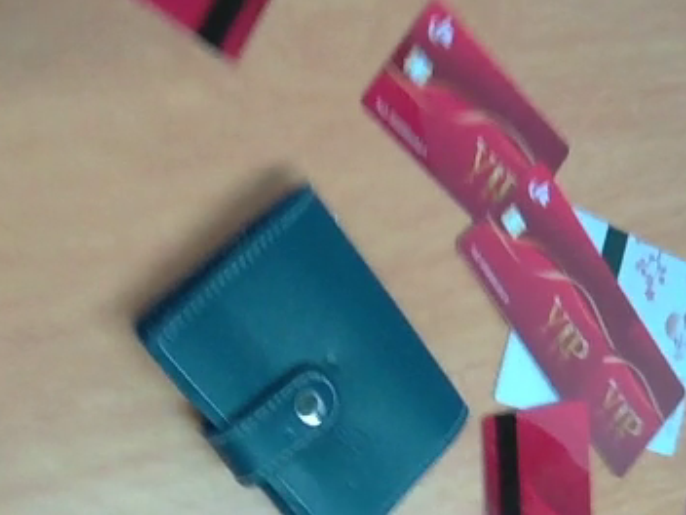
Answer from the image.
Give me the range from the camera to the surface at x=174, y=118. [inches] 9.6 in.
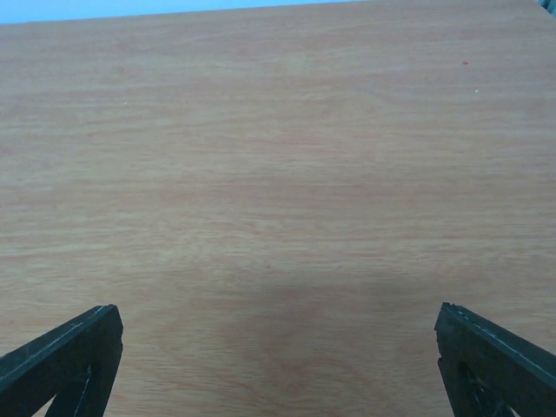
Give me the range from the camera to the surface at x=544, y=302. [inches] 6.2 in.
